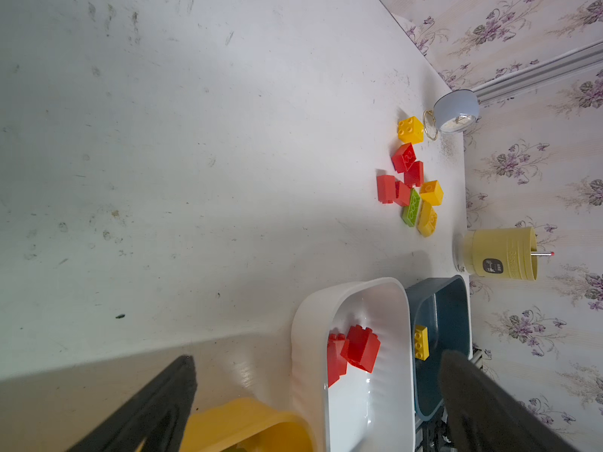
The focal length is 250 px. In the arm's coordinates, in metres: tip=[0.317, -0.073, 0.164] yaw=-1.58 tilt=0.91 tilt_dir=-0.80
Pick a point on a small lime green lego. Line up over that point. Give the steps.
Small lime green lego: at (409, 215)
Where the gripper would land: (188, 308)
Error right in the image: about 0.374 m
Error up in the image: about 0.110 m
Image right, in the arm's axes = (cos(yaw), sin(yaw)) = (cos(-1.58), sin(-1.58)) = (-0.009, -1.000)
Image up, in the arm's axes = (-sin(yaw), cos(yaw)) = (1.000, -0.009)
Move = error right * image right + error up * image up = 0.374 * (-0.009, -1.000) + 0.110 * (1.000, -0.009) = (0.107, -0.375) m
Goal = tip + move = (0.317, -0.073) + (0.107, -0.375) = (0.424, -0.448) m
Distance to move = sqrt(0.107^2 + (-0.375)^2) = 0.390 m
Lined up to begin with (within 0.02 m)? 0.390 >= 0.02, so no
